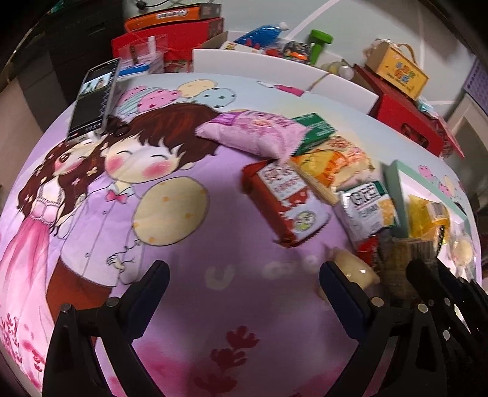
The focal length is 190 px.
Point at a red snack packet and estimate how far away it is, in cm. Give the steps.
Location: (287, 203)
Edge pixels: (261, 161), (312, 235)
Size in pixels = √((312 - 261)² + (235 - 161)²) = 90 px
Physical size ≈ 7.2 cm
Depth = focal length × physical size / size in pixels = 190 × 7.2 / 90 = 15.2 cm
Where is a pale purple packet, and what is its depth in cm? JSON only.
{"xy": [261, 134], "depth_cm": 14.2}
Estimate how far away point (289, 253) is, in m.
0.146
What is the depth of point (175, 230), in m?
0.141
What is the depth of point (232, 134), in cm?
16.2
